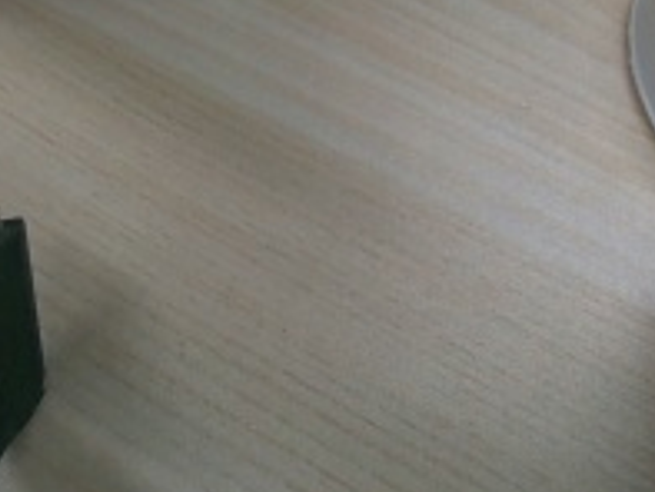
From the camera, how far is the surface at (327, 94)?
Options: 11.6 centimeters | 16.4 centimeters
11.6 centimeters
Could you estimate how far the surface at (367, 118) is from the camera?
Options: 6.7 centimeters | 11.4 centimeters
11.4 centimeters
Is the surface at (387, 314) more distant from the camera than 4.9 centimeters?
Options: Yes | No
Yes
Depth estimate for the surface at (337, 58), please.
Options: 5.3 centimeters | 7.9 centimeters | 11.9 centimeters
11.9 centimeters
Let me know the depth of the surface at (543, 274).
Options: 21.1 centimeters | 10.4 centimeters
10.4 centimeters
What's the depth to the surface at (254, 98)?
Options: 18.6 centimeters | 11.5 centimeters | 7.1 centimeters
11.5 centimeters
